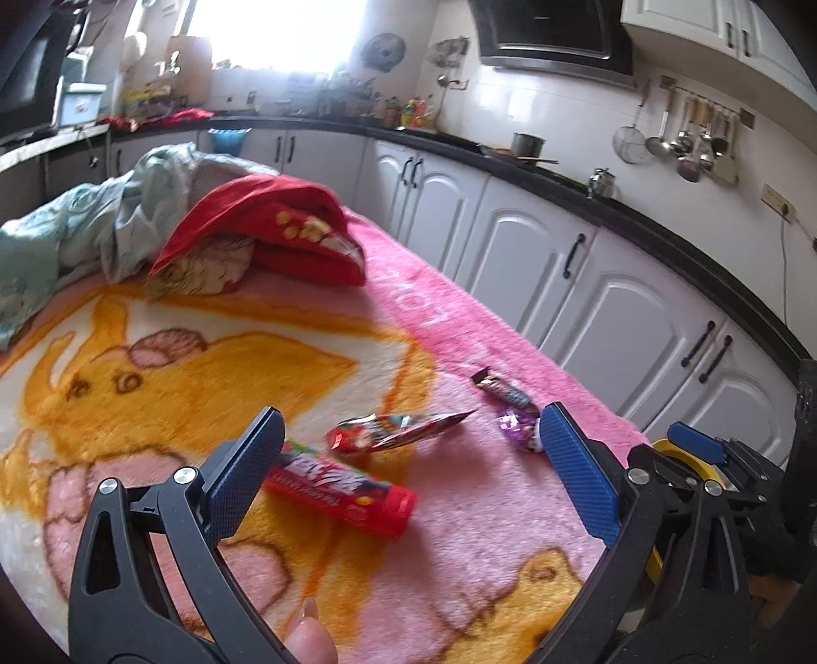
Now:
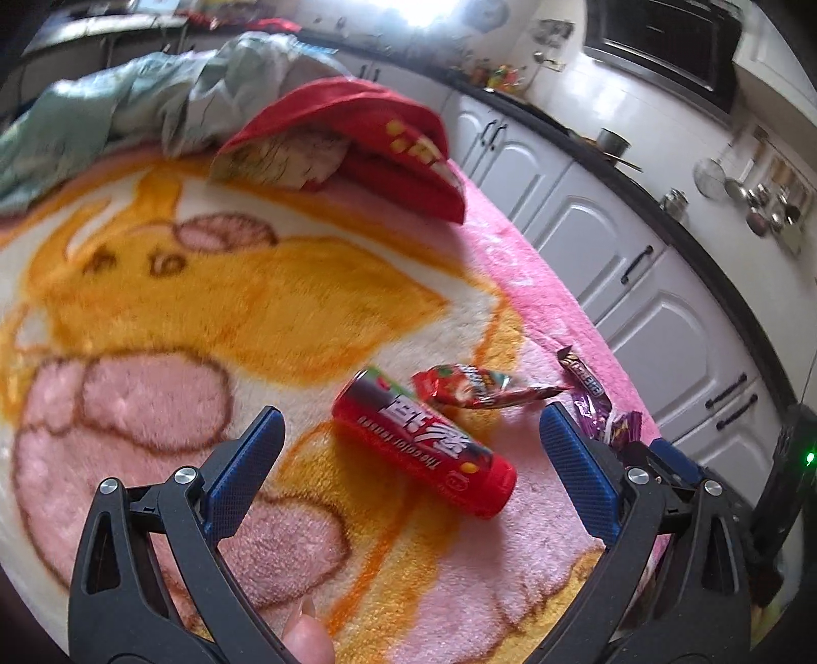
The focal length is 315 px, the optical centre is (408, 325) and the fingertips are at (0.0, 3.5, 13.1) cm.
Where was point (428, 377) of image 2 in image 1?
[334, 433]
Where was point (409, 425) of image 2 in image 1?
[308, 475]
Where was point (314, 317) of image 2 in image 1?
[242, 403]
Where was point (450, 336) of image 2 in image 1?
[359, 392]
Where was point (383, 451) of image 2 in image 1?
[297, 497]
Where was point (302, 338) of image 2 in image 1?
[234, 422]
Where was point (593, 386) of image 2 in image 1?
[515, 398]
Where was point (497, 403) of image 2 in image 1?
[398, 442]
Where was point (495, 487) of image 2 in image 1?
[392, 513]
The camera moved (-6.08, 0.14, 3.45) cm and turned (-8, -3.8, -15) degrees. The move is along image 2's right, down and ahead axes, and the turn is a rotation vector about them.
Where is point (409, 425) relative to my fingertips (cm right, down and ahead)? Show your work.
Match in image 1: (308, 475)
Lens distortion: too large to triangulate
Depth ≈ 13.1 cm
Right of the camera = (x - centre x) * depth / focal length = (409 - 408) * 13.1 / 315 = 0.0 cm
Down from the camera = (y - centre y) * depth / focal length = (425 - 325) * 13.1 / 315 = 4.2 cm
From the fingertips = (right, down, depth) - fingertips = (0.0, 4.2, 13.1) - (0.0, 3.5, 13.1) = (0.0, 0.7, 0.0) cm
Between the fingers? yes
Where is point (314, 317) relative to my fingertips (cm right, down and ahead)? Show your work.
Match in image 1: (242, 403)
Lens distortion: too large to triangulate
Depth ≈ 18.3 cm
Right of the camera = (x - centre x) * depth / focal length = (314 - 408) * 18.3 / 315 = -5.5 cm
Down from the camera = (y - centre y) * depth / focal length = (317 - 325) * 18.3 / 315 = -0.5 cm
From the fingertips = (right, down, depth) - fingertips = (-5.5, -0.5, 18.3) - (0.0, 3.5, 13.1) = (-5.5, -4.0, 5.2) cm
Between the fingers? no
